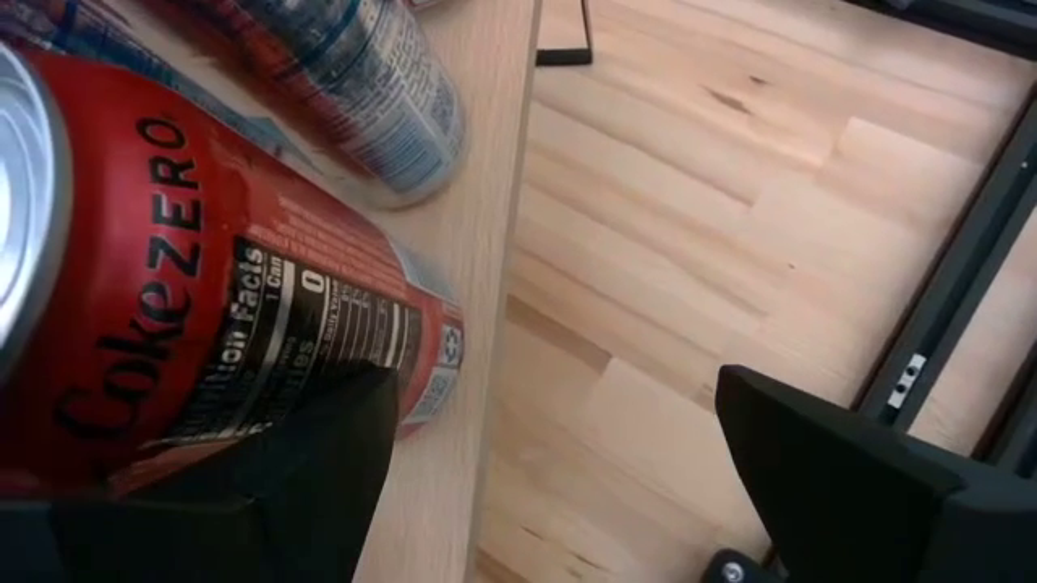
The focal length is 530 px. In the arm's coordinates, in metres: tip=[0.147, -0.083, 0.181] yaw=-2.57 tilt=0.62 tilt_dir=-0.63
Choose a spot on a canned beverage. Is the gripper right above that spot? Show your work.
Canned beverage: pixel (206, 297)
Where the gripper would land: (620, 399)
Error right in the picture ≈ -0.040 m
Error up in the picture ≈ 0.010 m
Picture right, in the arm's axes = (cos(yaw), sin(yaw)) = (cos(-2.57), sin(-2.57)) = (-0.841, -0.541)
Picture up, in the arm's axes = (-sin(yaw), cos(yaw)) = (0.541, -0.841)
Move = error right · picture right + error up · picture up = -0.040 · (-0.841, -0.541) + 0.010 · (0.541, -0.841) = (0.039, 0.013) m
New position = tip + move = (0.147, -0.083) + (0.039, 0.013) = (0.186, -0.070) m
Distance to move = √(0.039² + 0.013²) = 0.041 m
Lined up (within 0.02 m)? 0.041 ≥ 0.02, so no
